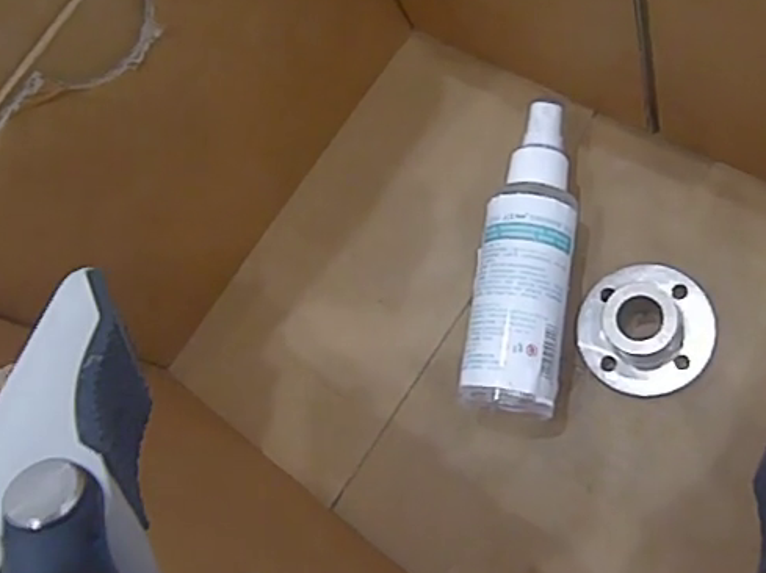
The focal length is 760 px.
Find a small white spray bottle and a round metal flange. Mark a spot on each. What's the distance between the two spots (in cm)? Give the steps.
Small white spray bottle: at (525, 279), depth ≈ 30.3 cm
Round metal flange: at (646, 329), depth ≈ 31.6 cm
Difference across the image ≈ 5.6 cm
Depth difference = 31.6 - 30.3 = 1.3 cm
Straight-line distance = √(difference across the image² + depth difference²) = √(5.6² + 1.3²) = 5.7 cm
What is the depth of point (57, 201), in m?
0.278
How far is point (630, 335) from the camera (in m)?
0.317
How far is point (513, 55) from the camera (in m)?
0.357
